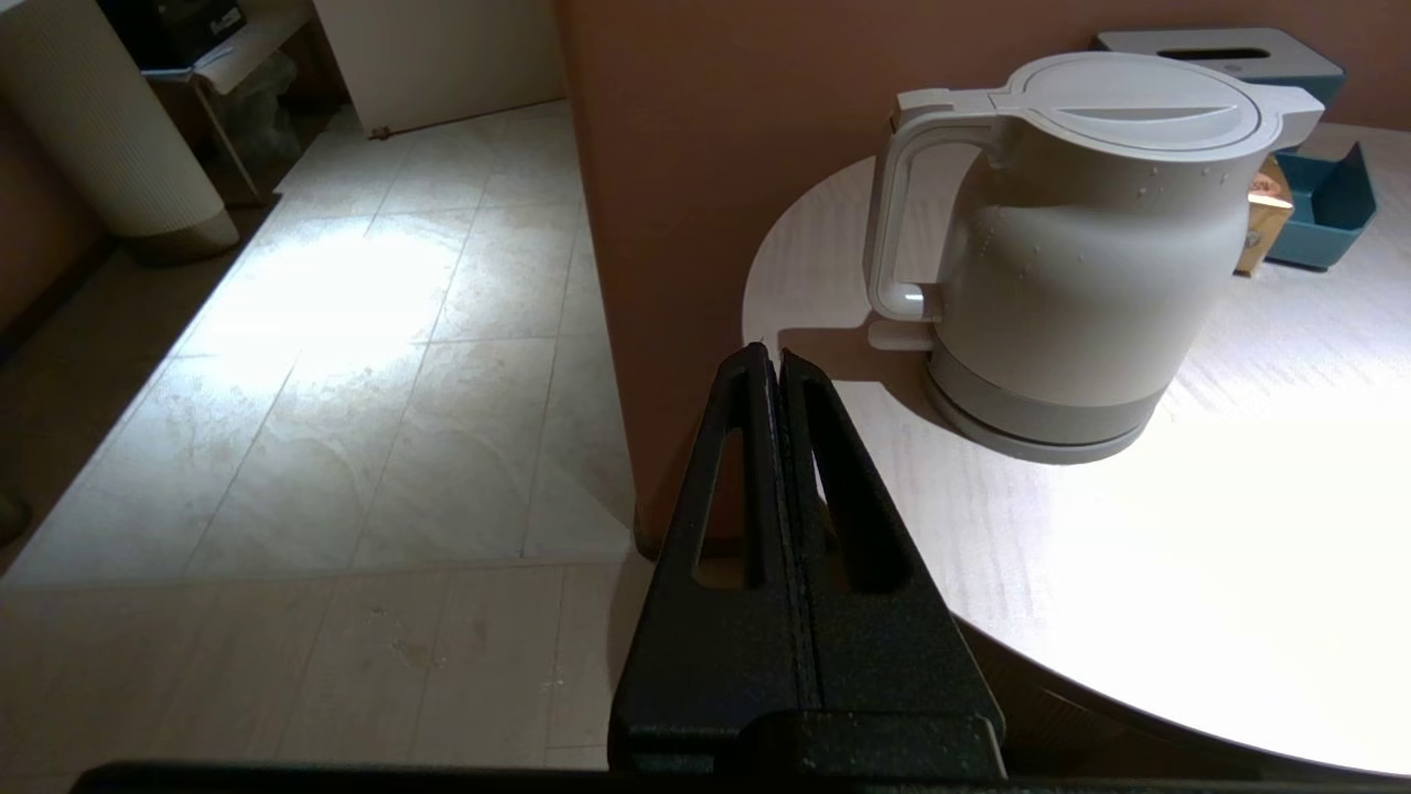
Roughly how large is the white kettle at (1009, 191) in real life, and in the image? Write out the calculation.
Actual size ≈ 18.0 cm
Opposite edges: (894, 127), (1210, 304)
Size in pixels = √((1210 - 894)² + (304 - 127)²) = 362 px
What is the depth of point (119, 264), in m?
1.795
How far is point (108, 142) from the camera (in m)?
1.637
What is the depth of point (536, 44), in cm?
237.8
